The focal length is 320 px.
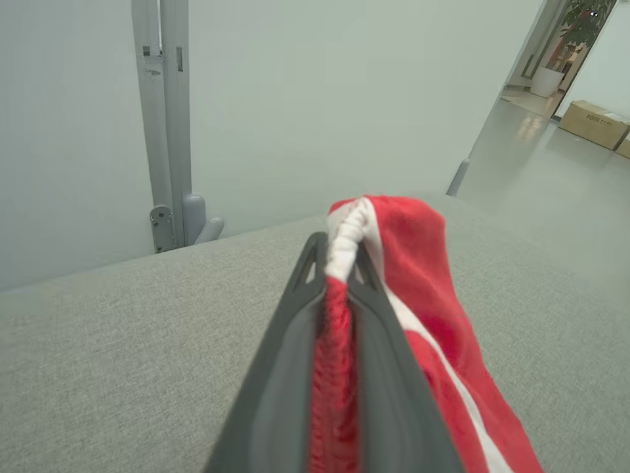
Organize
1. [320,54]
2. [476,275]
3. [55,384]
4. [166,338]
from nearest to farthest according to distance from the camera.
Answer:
1. [55,384]
2. [166,338]
3. [476,275]
4. [320,54]

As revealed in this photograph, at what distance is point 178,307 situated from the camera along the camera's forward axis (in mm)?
273

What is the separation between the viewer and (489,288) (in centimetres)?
38.5

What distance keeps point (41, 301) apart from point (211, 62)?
1.360 feet

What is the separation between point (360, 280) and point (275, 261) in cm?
26.0

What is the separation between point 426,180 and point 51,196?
97.6 cm

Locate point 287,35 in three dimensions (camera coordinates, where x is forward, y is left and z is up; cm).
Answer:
(53.8, 4.8, 34.8)

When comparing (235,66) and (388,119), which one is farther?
(388,119)

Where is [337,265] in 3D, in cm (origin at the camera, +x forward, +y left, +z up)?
(9.2, -0.7, -0.8)

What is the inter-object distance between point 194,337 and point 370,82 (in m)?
0.655

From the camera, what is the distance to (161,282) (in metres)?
0.296

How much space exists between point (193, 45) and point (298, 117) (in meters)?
0.238

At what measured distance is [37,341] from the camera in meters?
0.226

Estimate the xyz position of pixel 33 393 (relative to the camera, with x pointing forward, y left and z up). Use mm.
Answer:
(198, 176, -98)

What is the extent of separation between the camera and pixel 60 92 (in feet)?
1.348

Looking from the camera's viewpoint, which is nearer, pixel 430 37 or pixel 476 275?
pixel 476 275

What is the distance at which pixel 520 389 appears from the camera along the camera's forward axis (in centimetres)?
27.6

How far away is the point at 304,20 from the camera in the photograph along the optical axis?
0.538 metres

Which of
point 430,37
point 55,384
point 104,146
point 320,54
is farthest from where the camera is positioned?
point 430,37

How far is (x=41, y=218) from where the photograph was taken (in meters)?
0.490

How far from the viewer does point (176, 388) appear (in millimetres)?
218

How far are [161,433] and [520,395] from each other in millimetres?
282

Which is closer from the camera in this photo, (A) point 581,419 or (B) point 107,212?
(A) point 581,419
